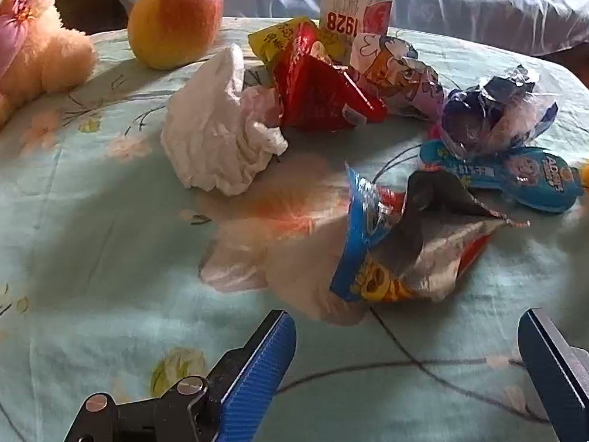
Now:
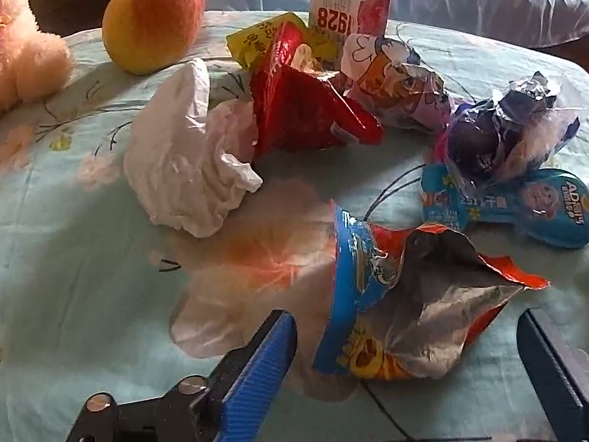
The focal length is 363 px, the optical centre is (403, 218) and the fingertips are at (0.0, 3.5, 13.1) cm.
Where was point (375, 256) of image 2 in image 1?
[381, 210]
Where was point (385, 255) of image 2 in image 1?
[390, 210]
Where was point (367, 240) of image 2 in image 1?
[375, 198]
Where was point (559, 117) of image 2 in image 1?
[538, 101]
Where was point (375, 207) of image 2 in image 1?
[380, 175]
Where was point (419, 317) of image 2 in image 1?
[420, 254]
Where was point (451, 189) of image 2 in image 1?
[445, 159]
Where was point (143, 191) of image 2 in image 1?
[181, 156]
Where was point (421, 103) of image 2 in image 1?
[419, 91]
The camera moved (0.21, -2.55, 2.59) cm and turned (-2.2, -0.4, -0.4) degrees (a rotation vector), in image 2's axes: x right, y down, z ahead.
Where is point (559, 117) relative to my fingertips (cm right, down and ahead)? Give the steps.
In image 1: (538, 101)
Lens distortion: too large to triangulate
Depth: about 17.0 cm
Right of the camera: about 8.1 cm
Down from the camera: about -5.2 cm
Offset = (right, down, depth) - fingertips = (8.1, -5.2, 17.0) - (0.0, 3.5, 13.1) = (8.1, -8.7, 3.9) cm
Between the fingers? no
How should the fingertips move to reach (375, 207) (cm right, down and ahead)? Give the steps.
In image 1: (380, 175)
Lens distortion: small
Corrected for the turn = (380, 175) rotated by (2.2, 0.4, 0.4) degrees = (383, 161)
Disparity in y = 161 - 207 = -46 px
Pixels from centre = 161 - 218 = -57 px
Depth = (focal length * move down - pixels from centre * move ahead) / disparity = (363 * (-2.55) - (-57) * 2.59) / (-46) = (-925.65 - (-147.63)) / (-46) = -778.02 / (-46) = 16.9 cm
Right of the camera = (x - centre x) * depth / focal length = (375 - 403) * 16.9 / 363 = -1.3 cm
Down from the camera = (y - centre y) * depth / focal length = (207 - 218) * 16.9 / 363 = -0.5 cm
Offset = (right, down, depth) - fingertips = (-1.3, -0.5, 16.9) - (0.0, 3.5, 13.1) = (-1.3, -4.0, 3.8) cm
Between the fingers? no
